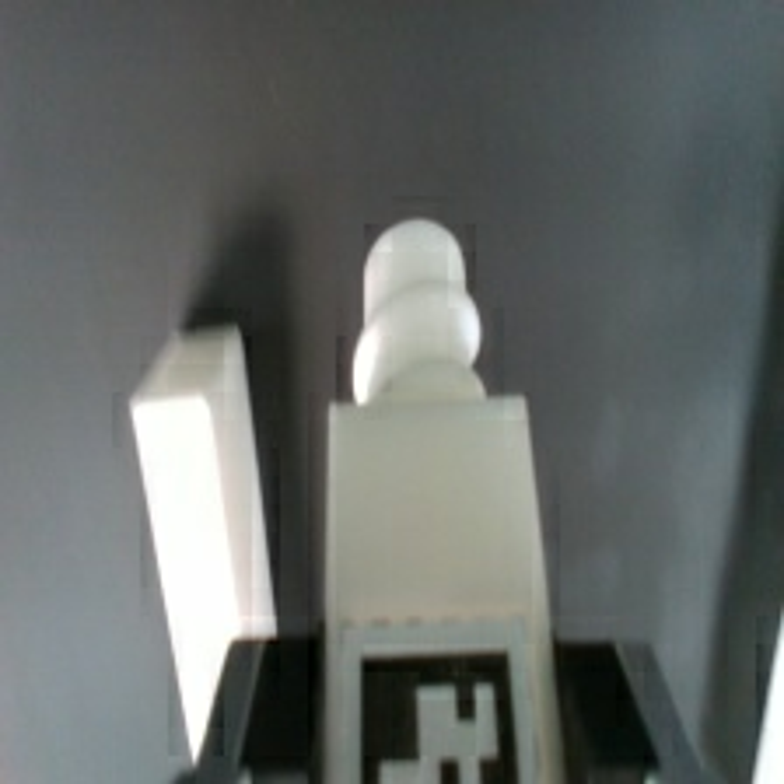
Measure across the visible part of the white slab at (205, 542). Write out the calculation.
Physical span ≈ 3.4 cm
Opposite edges: (155, 549), (262, 535)
Span in pixels = √((262 - 155)² + (549 - 535)²) = 108 px
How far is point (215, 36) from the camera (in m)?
0.154
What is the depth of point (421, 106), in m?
0.156
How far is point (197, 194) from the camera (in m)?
0.164
